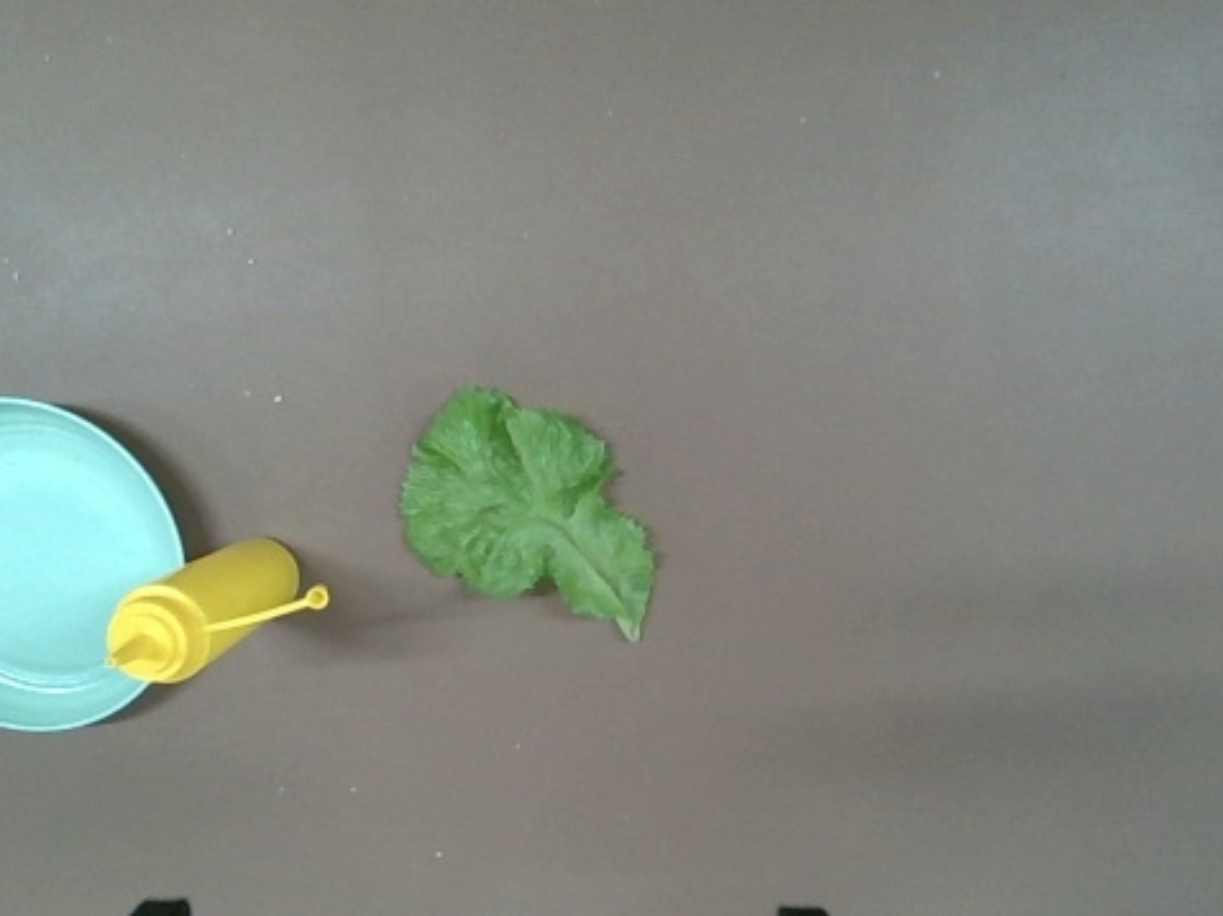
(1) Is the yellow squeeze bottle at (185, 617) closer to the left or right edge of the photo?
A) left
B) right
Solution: A
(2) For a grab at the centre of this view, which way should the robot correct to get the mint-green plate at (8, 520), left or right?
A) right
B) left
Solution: B
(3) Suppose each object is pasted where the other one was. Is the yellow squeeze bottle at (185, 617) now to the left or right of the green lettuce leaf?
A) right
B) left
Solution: A
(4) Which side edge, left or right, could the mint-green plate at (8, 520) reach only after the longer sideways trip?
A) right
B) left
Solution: A
